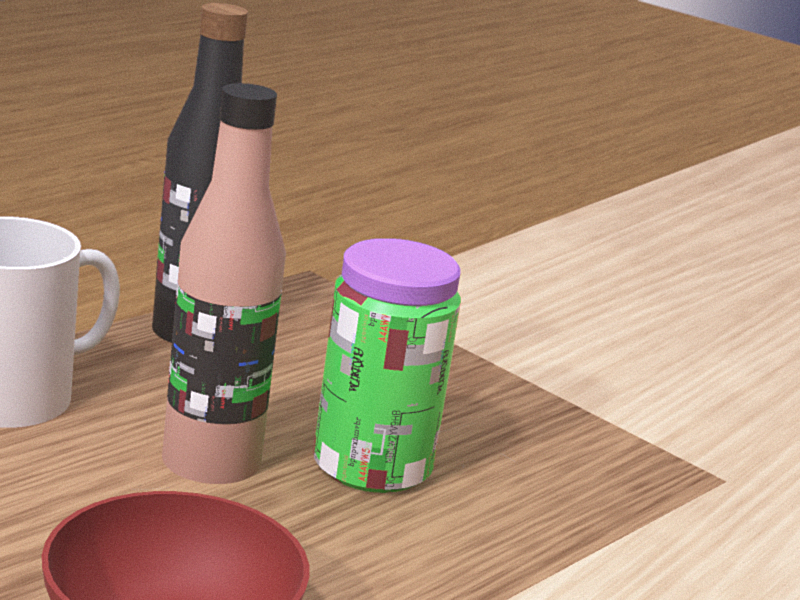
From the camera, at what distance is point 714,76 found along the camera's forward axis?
4791 millimetres

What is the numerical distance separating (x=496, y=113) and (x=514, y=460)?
3.144m

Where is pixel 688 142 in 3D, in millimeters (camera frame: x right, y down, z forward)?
(744, -406, 4092)

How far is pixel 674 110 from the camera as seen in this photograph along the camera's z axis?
4364mm

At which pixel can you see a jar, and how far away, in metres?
(387, 364), 0.909 metres

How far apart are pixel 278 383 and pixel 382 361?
17.2 cm

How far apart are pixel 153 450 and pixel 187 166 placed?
0.657 feet

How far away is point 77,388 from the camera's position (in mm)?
1018

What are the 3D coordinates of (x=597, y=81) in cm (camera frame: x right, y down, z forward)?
(56.5, -62.6, 454.1)

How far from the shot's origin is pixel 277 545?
813 mm

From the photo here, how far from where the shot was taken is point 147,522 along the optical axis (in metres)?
0.827

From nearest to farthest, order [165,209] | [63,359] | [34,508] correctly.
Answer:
[34,508]
[63,359]
[165,209]

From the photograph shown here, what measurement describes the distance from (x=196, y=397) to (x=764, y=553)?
35.0cm

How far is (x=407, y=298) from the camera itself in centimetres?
89.6

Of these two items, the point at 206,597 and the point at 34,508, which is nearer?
the point at 206,597

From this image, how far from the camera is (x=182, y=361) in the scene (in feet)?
2.987

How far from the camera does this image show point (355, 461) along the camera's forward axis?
936 mm

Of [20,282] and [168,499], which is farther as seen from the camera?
[20,282]
